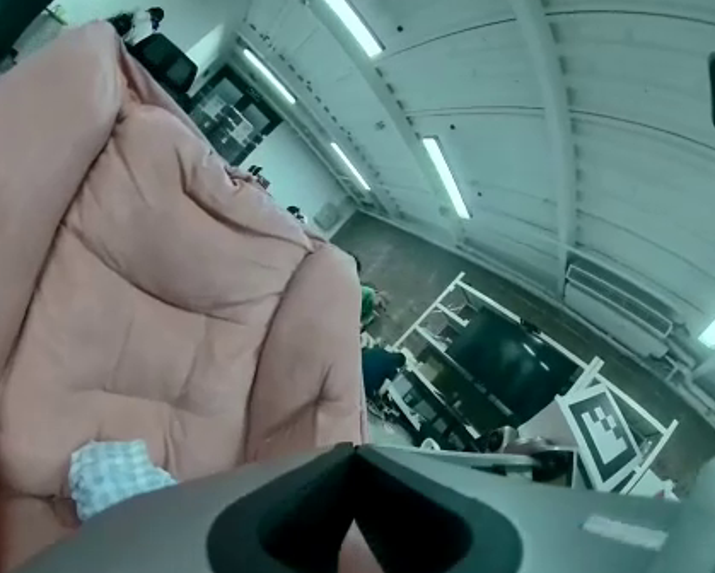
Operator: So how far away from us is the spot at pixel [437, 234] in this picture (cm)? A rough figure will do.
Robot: approx. 470 centimeters
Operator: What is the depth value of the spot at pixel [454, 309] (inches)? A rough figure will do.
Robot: approx. 143 inches
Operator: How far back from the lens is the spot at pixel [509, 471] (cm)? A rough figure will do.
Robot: approx. 11 centimeters
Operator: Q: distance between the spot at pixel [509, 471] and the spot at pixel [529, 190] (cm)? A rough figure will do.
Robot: approx. 327 centimeters
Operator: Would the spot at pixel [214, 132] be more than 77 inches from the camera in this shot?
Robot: yes
